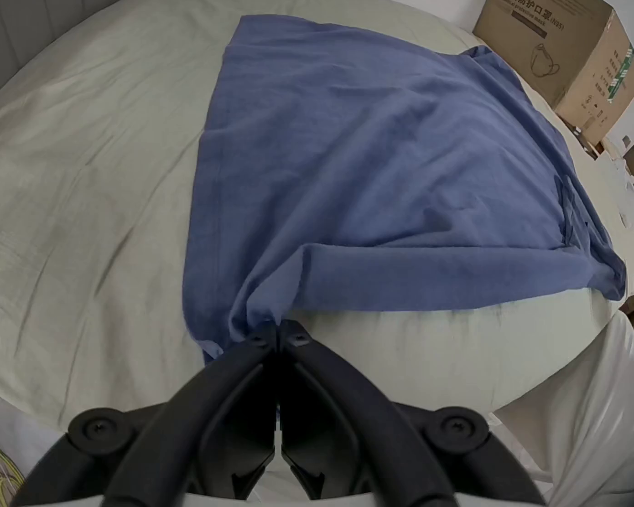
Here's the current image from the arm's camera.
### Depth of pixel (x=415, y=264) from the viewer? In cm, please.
About 15.4cm.

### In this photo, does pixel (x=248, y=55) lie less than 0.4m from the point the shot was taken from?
Yep.

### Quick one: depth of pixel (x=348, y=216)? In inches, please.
About 6.7in.

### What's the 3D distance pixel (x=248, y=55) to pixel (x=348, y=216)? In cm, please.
About 24.0cm.

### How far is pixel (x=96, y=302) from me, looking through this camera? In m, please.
About 0.112m.

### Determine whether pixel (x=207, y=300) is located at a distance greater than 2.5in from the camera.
Yep.

